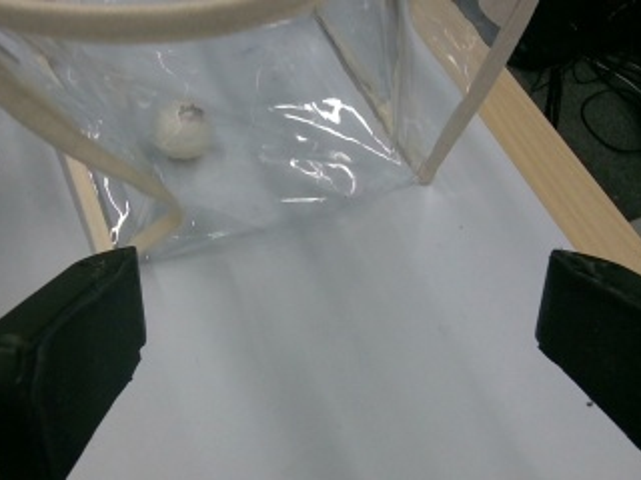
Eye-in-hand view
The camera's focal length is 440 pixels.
Input: How far away does the point at <133, 421> sit from the point where this was shot?
Output: 0.230 m
Input: Compared to the white ball near <181, 129>, how much farther from the lens is the point at <627, 141>?
Output: 1.097 m
Input: I need the actual distance from the white ball near <181, 129> to the point at <469, 197>, not the on-screen one.
Output: 0.231 m
Input: Please tell me the depth of the point at <441, 337> as seen from the camera.
Output: 0.291 m
Input: depth of the point at <321, 247> relative to the point at <41, 123>, how much more
Output: 0.167 m
Input: Next, the distance between the point at <133, 421> and the point at <441, 337>.
Output: 0.194 m
Input: need distance the point at <41, 123> to the point at <627, 141>
Output: 1.696 m
Input: farther from camera: the point at <577, 145> or the point at <469, 197>?
Output: the point at <577, 145>
